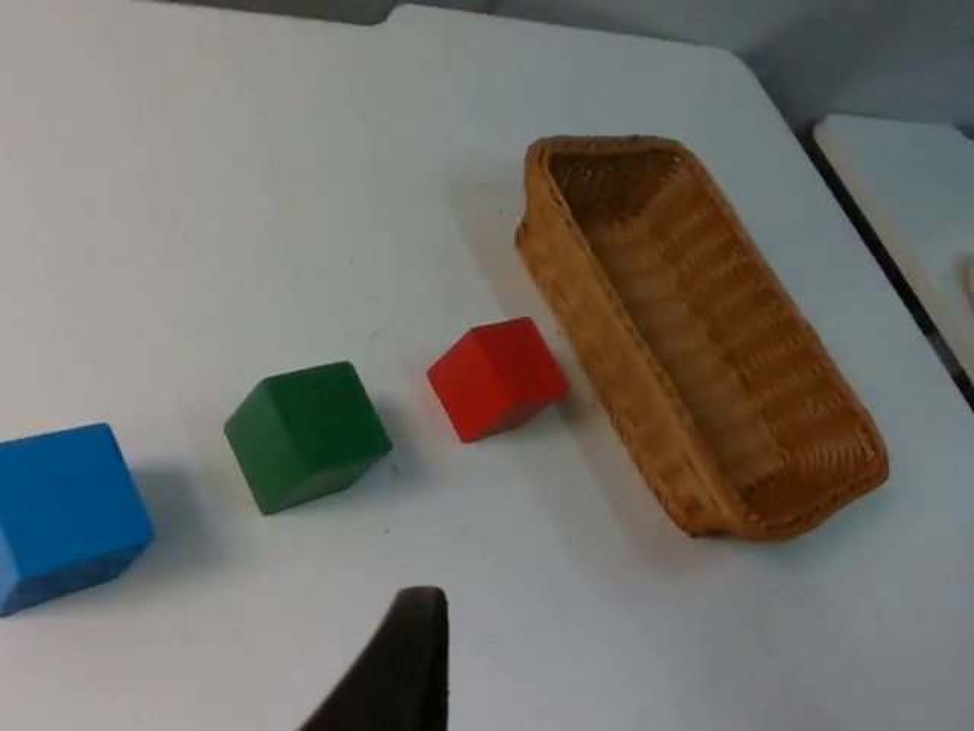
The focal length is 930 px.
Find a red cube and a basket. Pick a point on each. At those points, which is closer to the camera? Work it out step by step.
Red cube: pixel (498, 376), depth ≈ 50.2 cm
Basket: pixel (738, 419), depth ≈ 68.1 cm
Depths: 50.2 < 68.1
Answer: red cube
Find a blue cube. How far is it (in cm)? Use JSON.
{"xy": [76, 524], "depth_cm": 34.1}
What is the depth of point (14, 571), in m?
0.325
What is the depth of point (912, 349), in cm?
89.8
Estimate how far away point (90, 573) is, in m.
0.359
